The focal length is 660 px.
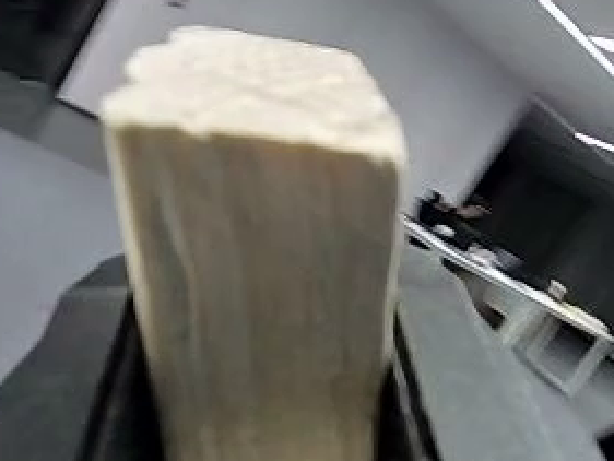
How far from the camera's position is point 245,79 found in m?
0.068

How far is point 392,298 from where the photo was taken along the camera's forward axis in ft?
0.210

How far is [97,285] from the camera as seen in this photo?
0.254ft

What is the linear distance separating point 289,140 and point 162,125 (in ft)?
0.036

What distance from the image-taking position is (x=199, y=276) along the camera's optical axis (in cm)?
6.2

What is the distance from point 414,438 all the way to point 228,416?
0.020m

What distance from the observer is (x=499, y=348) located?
6.9cm

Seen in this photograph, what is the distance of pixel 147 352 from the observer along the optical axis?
0.067m

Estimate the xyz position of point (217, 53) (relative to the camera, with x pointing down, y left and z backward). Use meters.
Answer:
(-0.020, 0.010, -0.075)

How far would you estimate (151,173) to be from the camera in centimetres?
5.8

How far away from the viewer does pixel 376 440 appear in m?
0.071

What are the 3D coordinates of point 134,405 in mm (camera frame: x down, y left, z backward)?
(17, 17, -66)

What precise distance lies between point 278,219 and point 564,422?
33 mm

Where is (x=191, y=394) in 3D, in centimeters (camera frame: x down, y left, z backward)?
(1.7, 1.2, -6.8)

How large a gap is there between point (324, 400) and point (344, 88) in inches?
1.29

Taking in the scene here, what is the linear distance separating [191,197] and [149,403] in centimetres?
2.5

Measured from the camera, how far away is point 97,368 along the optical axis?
0.065m
